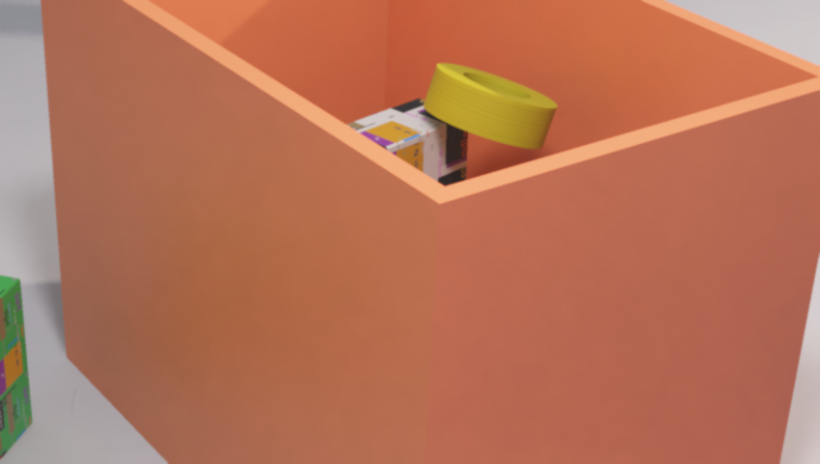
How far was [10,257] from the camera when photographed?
0.898 m

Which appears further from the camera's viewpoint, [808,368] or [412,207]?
[808,368]

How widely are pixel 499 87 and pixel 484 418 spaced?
206mm

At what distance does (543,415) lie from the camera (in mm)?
572

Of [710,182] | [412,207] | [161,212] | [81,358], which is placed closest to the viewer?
[412,207]

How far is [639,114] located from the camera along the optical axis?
0.693 m

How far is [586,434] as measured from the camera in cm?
59.3

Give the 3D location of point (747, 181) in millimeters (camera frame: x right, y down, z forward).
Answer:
(127, -19, 589)

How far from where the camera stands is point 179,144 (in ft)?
2.091

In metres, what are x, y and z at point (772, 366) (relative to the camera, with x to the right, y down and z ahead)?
(0.151, 0.056, 0.652)

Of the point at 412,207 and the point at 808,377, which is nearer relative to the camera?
the point at 412,207

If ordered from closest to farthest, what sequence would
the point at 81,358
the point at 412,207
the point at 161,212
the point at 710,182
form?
the point at 412,207
the point at 710,182
the point at 161,212
the point at 81,358

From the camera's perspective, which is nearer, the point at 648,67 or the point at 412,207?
the point at 412,207

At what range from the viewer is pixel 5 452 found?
73.2cm

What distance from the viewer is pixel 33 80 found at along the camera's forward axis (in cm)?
112.5

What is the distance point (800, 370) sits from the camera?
2.714 feet

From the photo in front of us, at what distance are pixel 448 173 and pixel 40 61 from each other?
1.785ft

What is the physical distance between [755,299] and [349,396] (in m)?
0.171

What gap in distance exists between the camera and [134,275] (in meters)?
0.709

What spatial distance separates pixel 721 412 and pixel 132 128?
27.5 cm

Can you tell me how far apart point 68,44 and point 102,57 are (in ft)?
0.114

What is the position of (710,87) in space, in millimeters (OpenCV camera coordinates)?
(125, -60, 653)

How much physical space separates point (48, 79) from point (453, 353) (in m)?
0.297
